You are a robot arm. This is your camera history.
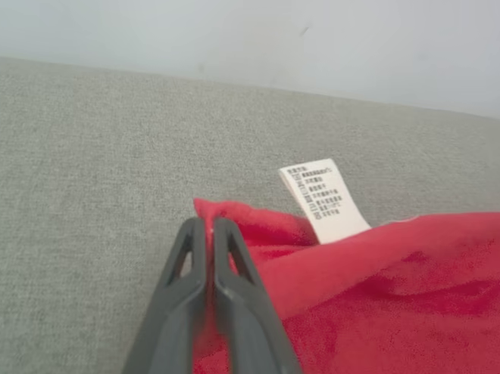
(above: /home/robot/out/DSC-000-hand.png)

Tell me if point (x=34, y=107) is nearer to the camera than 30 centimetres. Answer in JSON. {"value": true}
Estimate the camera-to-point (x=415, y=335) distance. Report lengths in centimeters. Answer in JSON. {"value_cm": 16.5}
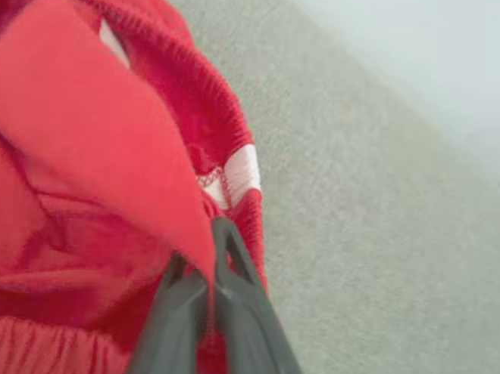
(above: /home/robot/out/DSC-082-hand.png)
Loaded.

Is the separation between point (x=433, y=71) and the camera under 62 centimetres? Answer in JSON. {"value": true}
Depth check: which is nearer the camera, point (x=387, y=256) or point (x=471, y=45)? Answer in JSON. {"value": "point (x=387, y=256)"}
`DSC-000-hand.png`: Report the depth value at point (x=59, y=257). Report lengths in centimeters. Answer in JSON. {"value_cm": 14.0}
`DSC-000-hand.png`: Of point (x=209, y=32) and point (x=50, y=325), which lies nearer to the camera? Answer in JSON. {"value": "point (x=50, y=325)"}
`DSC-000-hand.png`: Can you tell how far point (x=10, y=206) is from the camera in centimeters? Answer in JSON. {"value_cm": 15.0}
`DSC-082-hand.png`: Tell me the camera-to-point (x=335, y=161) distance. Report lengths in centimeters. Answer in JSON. {"value_cm": 24.1}
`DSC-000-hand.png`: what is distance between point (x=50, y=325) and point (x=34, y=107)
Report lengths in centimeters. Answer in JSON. {"value_cm": 14.7}
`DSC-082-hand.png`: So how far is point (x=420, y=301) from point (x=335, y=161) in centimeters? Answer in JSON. {"value_cm": 9.8}
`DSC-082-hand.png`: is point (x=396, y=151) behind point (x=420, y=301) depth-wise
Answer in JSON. {"value": true}
